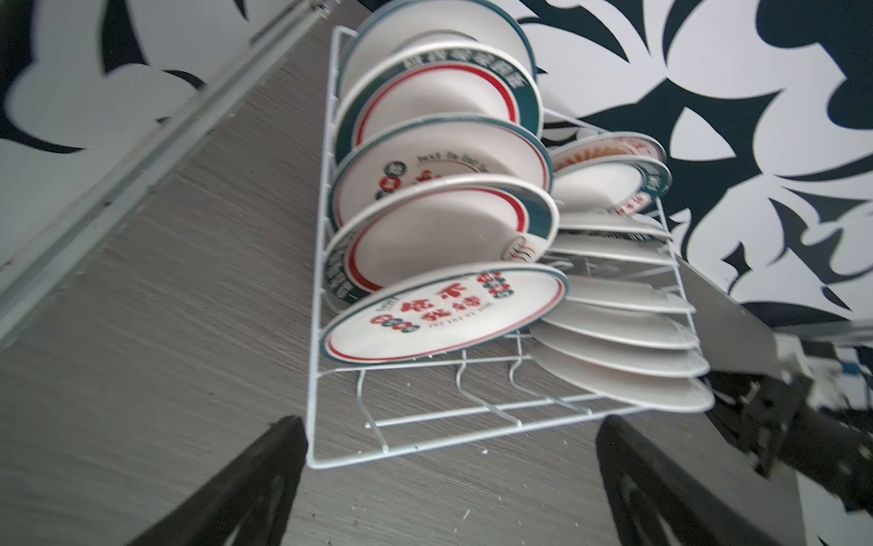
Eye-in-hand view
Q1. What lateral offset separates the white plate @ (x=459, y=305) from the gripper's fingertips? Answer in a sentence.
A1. Compared with the fingertips, the white plate @ (x=459, y=305) sits off to the side by 0.4 in to the right.

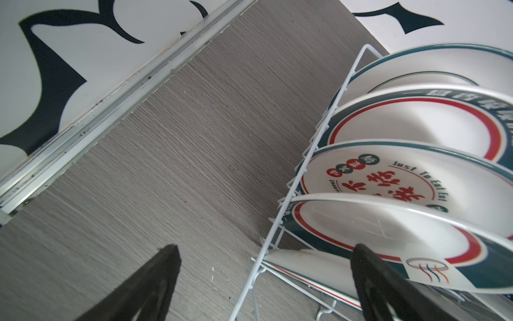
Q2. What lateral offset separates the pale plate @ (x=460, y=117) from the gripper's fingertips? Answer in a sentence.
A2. Compared with the fingertips, the pale plate @ (x=460, y=117) sits off to the side by 6.3 in to the right.

